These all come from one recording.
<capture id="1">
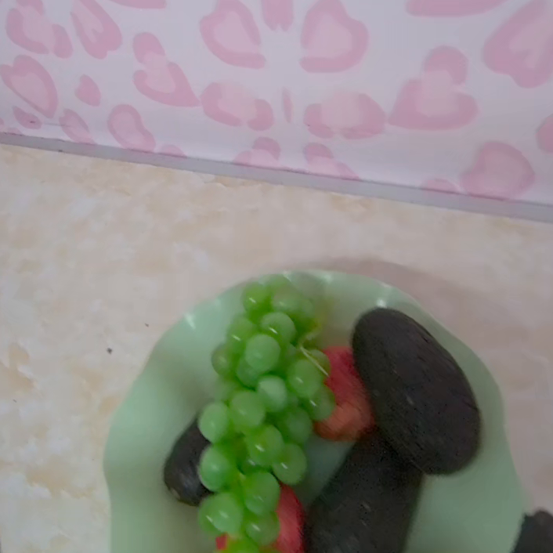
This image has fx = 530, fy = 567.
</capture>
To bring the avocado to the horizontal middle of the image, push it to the left.
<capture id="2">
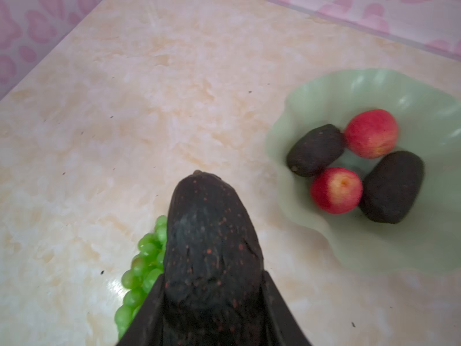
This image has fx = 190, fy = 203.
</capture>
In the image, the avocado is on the right.
